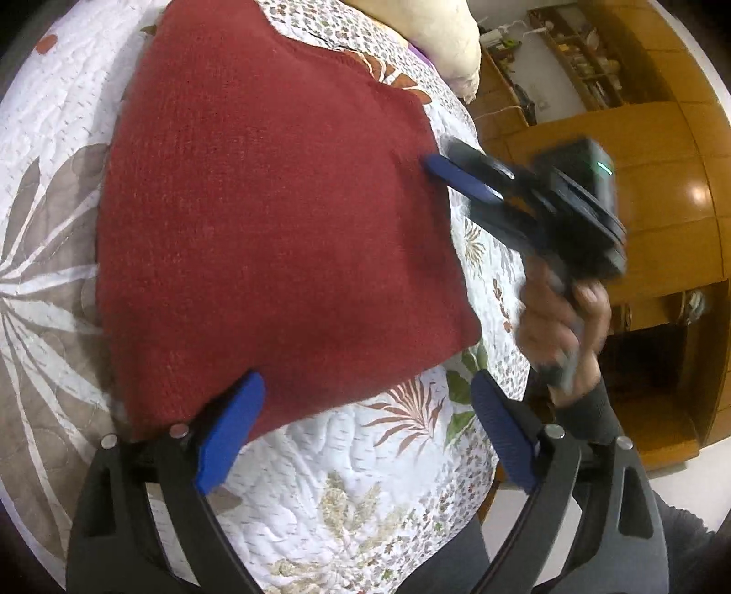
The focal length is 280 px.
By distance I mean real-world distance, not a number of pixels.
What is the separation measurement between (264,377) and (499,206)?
0.216 meters

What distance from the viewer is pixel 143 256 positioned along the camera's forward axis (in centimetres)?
7.5

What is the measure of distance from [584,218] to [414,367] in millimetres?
159

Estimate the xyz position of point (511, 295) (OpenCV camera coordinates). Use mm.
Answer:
(277, -9, 484)

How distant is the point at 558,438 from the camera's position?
0.067 metres

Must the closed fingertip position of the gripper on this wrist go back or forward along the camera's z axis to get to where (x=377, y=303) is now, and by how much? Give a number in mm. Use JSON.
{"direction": "forward", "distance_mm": 30}

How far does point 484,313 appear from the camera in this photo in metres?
0.341

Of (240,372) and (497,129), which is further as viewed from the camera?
(497,129)

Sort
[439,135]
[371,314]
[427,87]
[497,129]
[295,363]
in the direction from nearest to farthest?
[295,363] → [371,314] → [439,135] → [427,87] → [497,129]

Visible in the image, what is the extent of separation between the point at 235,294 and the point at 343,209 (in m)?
0.075

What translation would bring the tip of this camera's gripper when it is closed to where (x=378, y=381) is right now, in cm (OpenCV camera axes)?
(0.8, 1.4, 3.1)

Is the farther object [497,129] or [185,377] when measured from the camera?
[497,129]

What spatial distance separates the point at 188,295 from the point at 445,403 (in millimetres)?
223

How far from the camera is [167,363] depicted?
80mm

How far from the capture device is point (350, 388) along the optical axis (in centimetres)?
14.7

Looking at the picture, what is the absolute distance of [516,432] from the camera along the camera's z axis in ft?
0.255

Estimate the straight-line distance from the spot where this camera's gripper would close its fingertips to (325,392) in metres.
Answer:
0.024

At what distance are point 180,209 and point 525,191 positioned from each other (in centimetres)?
19.4

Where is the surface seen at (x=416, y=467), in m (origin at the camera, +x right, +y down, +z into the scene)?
(0.040, 0.132, 0.190)

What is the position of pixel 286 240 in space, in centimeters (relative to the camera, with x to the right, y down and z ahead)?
(-3.6, -2.6, 11.9)

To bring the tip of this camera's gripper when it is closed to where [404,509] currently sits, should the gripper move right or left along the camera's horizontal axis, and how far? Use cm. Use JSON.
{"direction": "right", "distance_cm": 3.0}

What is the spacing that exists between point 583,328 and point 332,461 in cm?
23.1

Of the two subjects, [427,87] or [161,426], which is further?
[427,87]

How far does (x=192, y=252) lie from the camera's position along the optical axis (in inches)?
3.49

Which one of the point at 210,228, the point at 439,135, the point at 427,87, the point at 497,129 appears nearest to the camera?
the point at 210,228

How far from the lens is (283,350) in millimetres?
118

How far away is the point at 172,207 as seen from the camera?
0.083 meters
